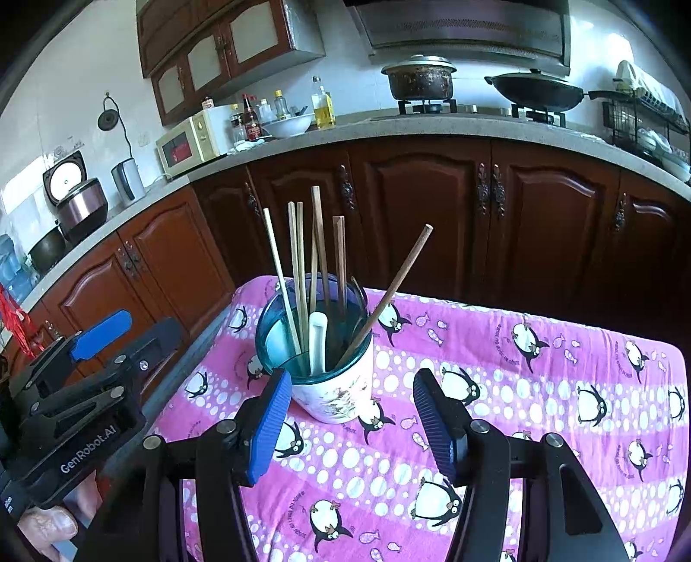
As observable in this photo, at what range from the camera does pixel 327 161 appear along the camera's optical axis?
2.329ft

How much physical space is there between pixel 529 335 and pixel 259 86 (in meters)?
1.64

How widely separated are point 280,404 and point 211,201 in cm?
118.0

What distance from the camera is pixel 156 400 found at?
949 mm

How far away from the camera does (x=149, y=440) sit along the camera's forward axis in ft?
0.21

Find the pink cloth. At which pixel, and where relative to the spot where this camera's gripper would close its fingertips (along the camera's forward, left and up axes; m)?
[540, 389], offset (0.126, -0.236, -0.065)

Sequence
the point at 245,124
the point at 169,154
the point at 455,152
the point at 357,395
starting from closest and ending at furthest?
the point at 357,395, the point at 455,152, the point at 245,124, the point at 169,154

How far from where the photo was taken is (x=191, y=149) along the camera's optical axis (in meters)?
1.02

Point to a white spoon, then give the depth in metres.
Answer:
(318, 342), 0.215 metres

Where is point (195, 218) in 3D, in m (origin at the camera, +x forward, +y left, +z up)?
(1.034, 0.704, 0.407)

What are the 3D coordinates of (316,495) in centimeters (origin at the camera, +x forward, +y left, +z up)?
(23.1, 3.4, -20.0)

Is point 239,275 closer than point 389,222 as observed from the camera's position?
No

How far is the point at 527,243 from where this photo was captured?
61.8 centimetres

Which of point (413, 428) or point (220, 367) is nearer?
point (413, 428)

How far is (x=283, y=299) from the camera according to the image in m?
0.29

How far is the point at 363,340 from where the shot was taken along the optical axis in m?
0.24

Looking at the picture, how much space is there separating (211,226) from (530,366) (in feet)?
4.25

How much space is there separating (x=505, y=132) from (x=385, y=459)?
69.1cm

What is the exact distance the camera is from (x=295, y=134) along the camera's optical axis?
74.9 centimetres
